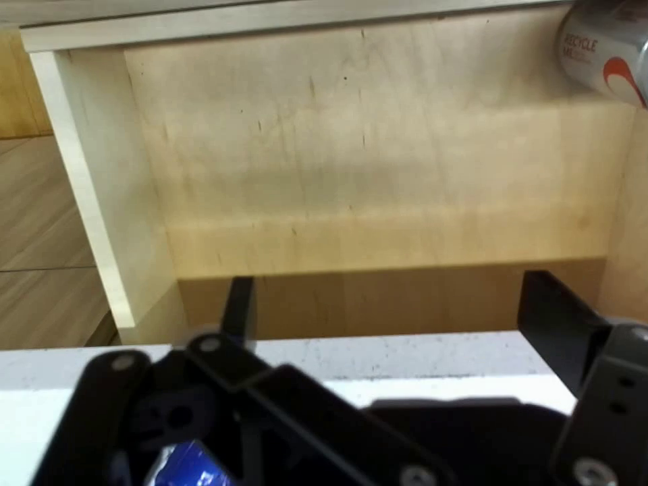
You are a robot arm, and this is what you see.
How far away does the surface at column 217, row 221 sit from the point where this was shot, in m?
~0.379m
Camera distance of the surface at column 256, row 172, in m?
~0.362m
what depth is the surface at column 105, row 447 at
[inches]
~3.3in
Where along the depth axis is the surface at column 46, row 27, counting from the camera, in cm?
~23.2cm
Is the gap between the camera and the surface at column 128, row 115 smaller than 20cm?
no
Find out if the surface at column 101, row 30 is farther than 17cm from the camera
yes
